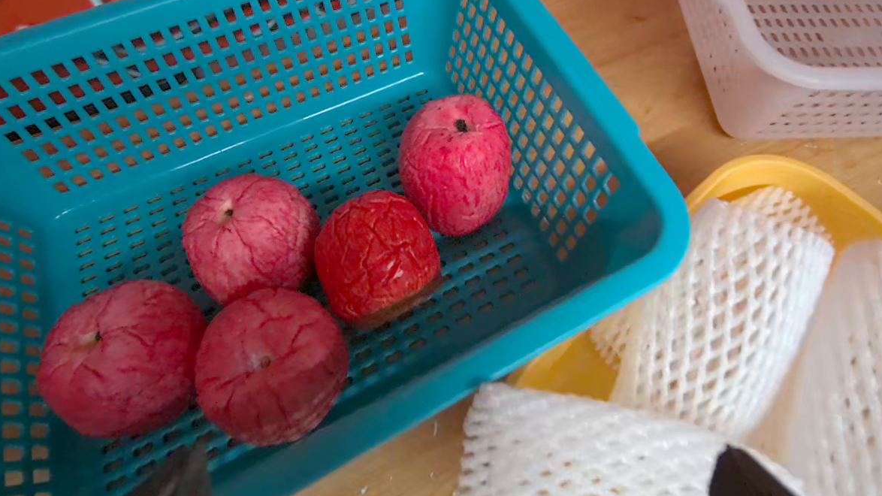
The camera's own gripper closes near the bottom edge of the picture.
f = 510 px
is the gripper right of the teal basket at (13,170)
Write 1 for yes and 0 for no. Answer: 1
left or right of the jaws: the yellow tray at (845,219) Answer: Right.
How far ahead of your fingertips is the teal basket at (13,170), counting only the way the gripper faces? Answer in cm. Answer: 21.0 centimeters.
Let me know the depth of the yellow tray at (845,219). Answer in cm. Answer: 28.1 centimeters.
The bare round red-pink apple at (119,355), left or right of the fingertips, and how much? Answer in cm. Answer: 15.4 centimeters left.
Going 4.5 centimeters along the direction the fingers point: short of the bare round red-pink apple at (119,355) still? Write 1 for yes and 0 for no. Answer: 1
